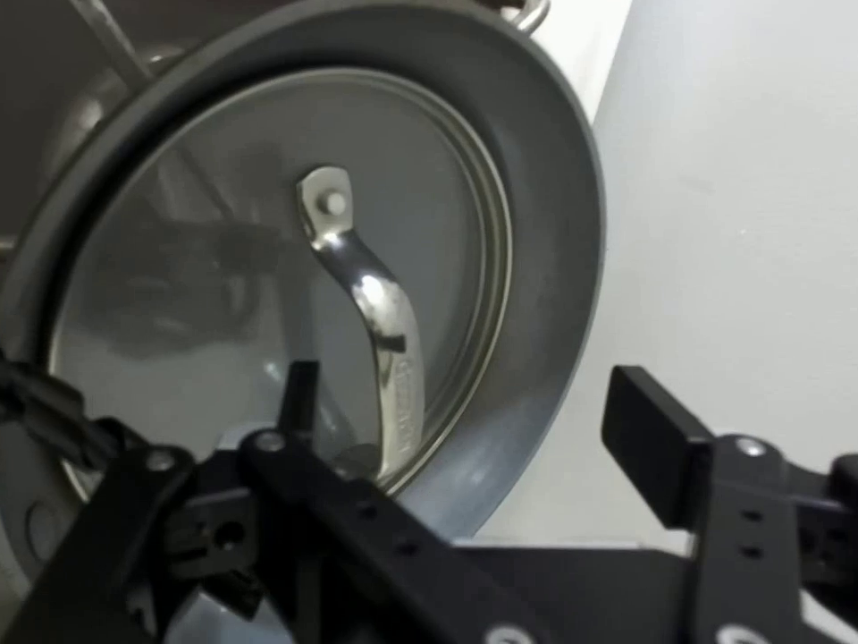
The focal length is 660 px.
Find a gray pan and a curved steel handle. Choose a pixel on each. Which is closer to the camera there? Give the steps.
Gray pan: pixel (558, 214), depth ≈ 23.2 cm
Curved steel handle: pixel (390, 332), depth ≈ 18.7 cm
Compare the depths: 18.7 < 23.2
Closer: curved steel handle
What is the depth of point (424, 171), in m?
0.21
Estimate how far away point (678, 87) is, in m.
0.32
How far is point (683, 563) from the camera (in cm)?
9.1
